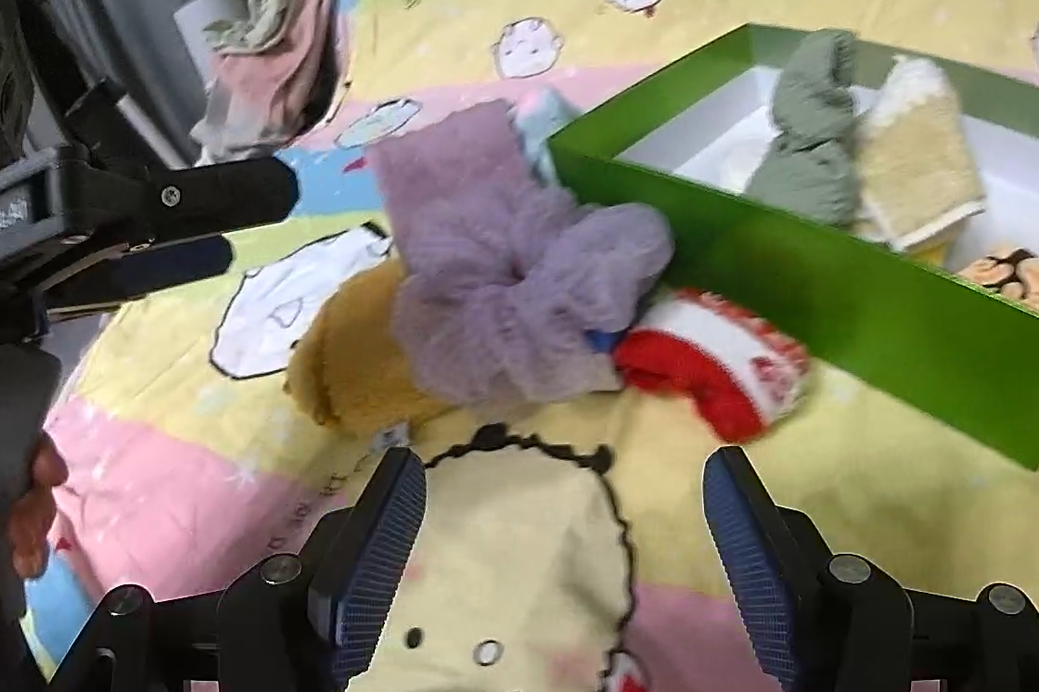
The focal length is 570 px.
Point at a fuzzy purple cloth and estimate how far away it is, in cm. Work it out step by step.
Location: (505, 277)
Edge pixels: (507, 405), (551, 188)
Span in the image = sqrt((551 - 507)^2 + (405 - 188)^2) = 221 px
Physical span ≈ 9.3 cm
Distance from the camera = focal length * physical span / span in the image = 570 * 9.3 / 221 = 24.0 cm
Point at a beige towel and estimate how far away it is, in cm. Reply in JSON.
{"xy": [923, 158], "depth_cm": 18.8}
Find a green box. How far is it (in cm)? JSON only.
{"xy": [849, 305], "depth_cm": 19.0}
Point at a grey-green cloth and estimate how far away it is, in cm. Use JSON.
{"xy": [812, 138], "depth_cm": 20.1}
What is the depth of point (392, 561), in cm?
9.0
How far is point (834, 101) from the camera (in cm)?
19.3
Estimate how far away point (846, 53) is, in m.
0.191
